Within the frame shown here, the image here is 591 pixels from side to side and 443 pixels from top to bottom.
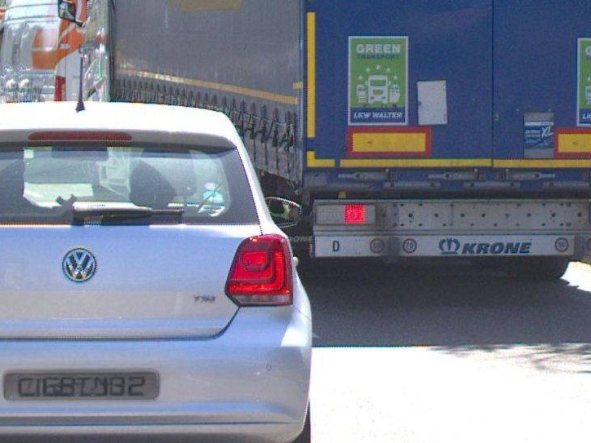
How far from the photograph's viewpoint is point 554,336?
16.9 m

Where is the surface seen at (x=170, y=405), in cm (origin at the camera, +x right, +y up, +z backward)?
(-42, -61, -939)

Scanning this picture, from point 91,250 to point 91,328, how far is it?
26cm

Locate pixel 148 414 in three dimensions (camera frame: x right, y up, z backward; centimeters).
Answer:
(-49, -64, -938)

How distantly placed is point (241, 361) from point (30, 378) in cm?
71

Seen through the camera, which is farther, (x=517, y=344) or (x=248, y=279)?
(x=517, y=344)

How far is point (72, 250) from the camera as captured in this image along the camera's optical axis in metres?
9.42

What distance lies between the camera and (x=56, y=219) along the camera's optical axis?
11.0 m

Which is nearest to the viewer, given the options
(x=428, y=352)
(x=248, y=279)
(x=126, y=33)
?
(x=248, y=279)

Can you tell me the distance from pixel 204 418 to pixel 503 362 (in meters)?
6.21

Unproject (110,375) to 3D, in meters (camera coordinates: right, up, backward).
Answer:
(-0.62, -0.51, -9.41)

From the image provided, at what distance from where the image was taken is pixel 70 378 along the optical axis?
374 inches

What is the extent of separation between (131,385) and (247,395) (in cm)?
39

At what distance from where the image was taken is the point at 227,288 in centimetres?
954

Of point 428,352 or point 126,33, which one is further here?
point 126,33

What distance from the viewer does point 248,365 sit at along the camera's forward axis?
945cm

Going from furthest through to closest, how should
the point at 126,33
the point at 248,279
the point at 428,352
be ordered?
1. the point at 126,33
2. the point at 428,352
3. the point at 248,279

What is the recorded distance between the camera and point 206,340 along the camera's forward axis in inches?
374

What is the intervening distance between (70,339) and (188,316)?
407 mm

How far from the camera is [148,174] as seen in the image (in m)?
9.76

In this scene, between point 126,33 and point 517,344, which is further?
point 126,33

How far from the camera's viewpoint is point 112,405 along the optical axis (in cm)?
938

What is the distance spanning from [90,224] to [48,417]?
657mm
